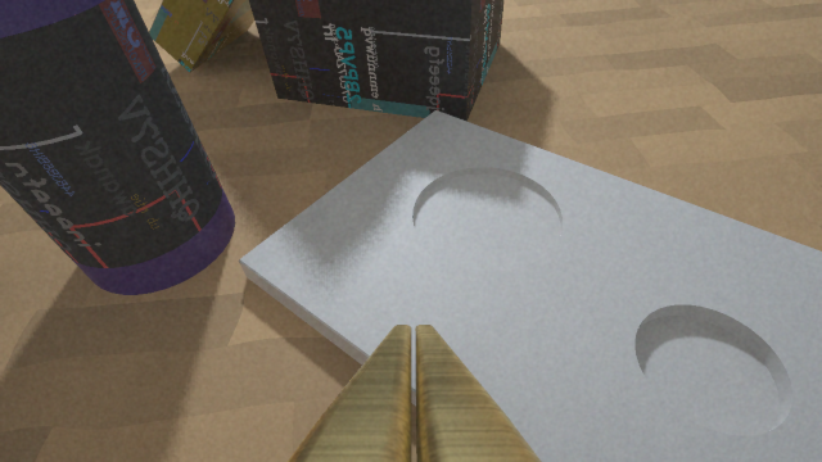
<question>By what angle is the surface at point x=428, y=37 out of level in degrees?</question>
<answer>90°</answer>
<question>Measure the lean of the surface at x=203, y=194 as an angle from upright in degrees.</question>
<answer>0°</answer>
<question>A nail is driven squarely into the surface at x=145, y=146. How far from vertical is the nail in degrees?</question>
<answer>90°</answer>
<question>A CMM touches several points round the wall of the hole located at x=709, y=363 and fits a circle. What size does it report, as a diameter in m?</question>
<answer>0.036 meters</answer>
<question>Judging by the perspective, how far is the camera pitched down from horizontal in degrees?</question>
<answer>46°</answer>
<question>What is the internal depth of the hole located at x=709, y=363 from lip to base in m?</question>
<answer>0.006 meters</answer>
